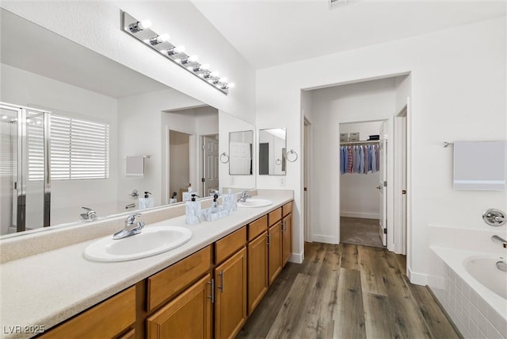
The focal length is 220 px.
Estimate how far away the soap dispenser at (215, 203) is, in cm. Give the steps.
Edge pixels: (215, 193), (214, 212)
True size ≈ 16.0 cm
Apparent size = √((215 - 214)² + (212 - 193)²) = 19 px
Depth = focal length × true size / apparent size = 220 × 16.0 / 19 = 185.3 cm
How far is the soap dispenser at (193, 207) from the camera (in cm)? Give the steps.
Edge pixels: (193, 193), (193, 224)
True size ≈ 21.2 cm
Apparent size = 224 - 193 = 31 px
Depth = focal length × true size / apparent size = 220 × 21.2 / 31 = 150.5 cm
